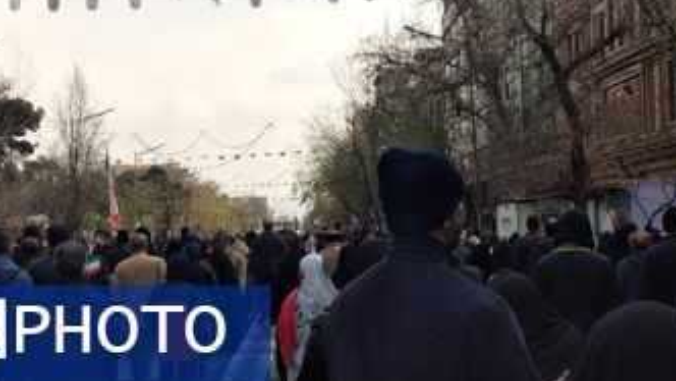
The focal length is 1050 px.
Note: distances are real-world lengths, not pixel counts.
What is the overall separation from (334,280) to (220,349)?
5.01 m

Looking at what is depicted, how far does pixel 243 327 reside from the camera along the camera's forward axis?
46.5ft

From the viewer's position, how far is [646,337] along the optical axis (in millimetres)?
1808

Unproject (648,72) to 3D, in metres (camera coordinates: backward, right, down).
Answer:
(-34.30, 10.07, -3.83)

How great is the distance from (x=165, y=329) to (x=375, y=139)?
134ft

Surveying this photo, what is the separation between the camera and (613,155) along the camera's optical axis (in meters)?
35.9

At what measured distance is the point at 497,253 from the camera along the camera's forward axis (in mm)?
15974

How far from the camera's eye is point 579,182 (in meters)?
27.6

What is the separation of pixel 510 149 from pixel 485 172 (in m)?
6.91

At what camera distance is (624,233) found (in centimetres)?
1413

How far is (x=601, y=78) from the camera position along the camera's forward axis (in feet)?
127

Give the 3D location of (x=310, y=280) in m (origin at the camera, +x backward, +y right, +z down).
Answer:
(-8.46, -0.22, 0.73)

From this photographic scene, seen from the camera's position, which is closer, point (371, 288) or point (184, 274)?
point (371, 288)

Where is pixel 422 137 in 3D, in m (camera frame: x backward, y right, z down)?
(-44.12, 3.55, -2.22)

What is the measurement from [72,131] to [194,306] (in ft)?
104

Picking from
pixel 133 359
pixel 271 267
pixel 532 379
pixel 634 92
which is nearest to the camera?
pixel 532 379

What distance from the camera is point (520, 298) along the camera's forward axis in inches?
201

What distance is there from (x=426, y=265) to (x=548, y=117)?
35782mm

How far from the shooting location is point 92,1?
19.1 m

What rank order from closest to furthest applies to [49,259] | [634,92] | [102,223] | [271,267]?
[49,259]
[271,267]
[634,92]
[102,223]

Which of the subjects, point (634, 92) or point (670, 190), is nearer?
point (670, 190)

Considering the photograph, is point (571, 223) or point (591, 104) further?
point (591, 104)

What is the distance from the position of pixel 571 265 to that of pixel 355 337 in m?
3.94
